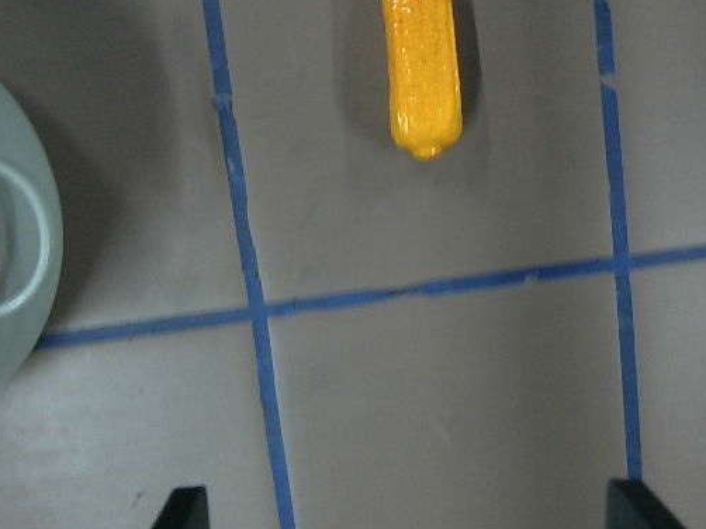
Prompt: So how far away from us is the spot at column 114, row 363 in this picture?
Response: That's 414 millimetres.

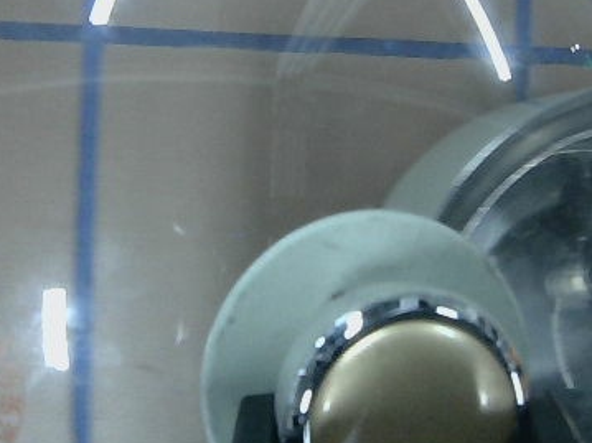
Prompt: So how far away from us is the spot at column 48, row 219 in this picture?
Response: That's 430 millimetres.

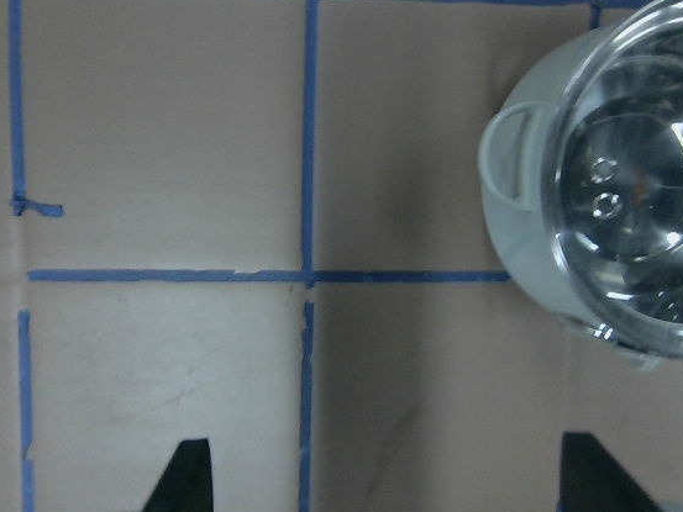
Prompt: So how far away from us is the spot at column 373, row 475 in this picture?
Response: That's 520 millimetres.

